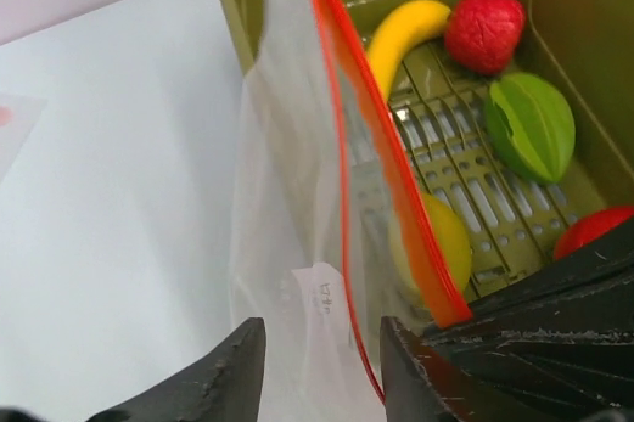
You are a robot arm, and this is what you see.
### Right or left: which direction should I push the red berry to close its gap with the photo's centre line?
Left

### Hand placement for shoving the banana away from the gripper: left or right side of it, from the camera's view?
Left

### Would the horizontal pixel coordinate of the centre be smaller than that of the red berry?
Yes

